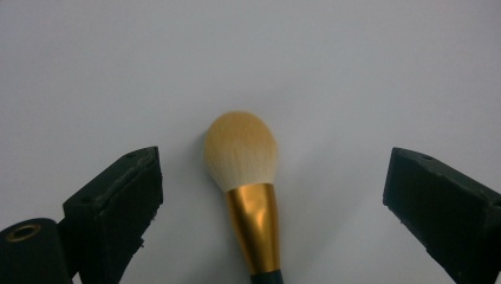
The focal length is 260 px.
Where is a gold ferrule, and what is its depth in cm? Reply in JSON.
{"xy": [251, 200], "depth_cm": 14.4}
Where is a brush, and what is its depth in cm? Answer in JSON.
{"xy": [240, 153], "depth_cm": 14.8}
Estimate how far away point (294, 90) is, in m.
0.204
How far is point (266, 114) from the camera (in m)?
0.195
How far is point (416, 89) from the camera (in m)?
0.204
